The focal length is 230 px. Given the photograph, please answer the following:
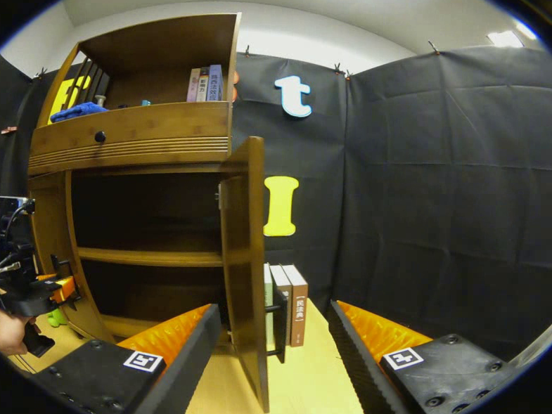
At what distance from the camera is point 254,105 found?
99.8cm

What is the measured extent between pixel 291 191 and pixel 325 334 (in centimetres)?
75.3

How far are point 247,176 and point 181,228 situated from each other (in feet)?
2.35

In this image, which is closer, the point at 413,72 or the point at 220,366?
the point at 220,366

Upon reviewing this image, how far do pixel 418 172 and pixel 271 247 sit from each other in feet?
2.65

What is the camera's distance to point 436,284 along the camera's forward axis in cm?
70.8

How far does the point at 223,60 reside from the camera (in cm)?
67.4

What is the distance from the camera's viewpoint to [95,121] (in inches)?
14.13

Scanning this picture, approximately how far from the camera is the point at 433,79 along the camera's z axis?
2.089 ft

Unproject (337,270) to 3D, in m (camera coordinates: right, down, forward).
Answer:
(0.372, 0.436, 1.267)

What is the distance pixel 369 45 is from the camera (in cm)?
113.5

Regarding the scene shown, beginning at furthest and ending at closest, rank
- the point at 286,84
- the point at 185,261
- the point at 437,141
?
the point at 286,84 > the point at 437,141 > the point at 185,261

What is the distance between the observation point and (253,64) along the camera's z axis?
0.99 m

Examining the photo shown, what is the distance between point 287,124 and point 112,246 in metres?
0.97

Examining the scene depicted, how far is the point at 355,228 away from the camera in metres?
1.16

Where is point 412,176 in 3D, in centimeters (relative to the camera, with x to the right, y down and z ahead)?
(59.1, -14.7, 84.0)

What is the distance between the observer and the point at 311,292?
1242 millimetres

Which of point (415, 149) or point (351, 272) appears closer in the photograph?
point (415, 149)

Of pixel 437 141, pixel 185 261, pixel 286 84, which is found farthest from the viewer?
pixel 286 84

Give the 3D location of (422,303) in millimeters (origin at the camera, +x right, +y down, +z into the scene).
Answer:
(646, 484, 750)

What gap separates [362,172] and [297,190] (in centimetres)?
36.5

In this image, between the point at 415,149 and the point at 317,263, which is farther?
the point at 317,263

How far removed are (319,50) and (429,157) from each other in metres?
1.04
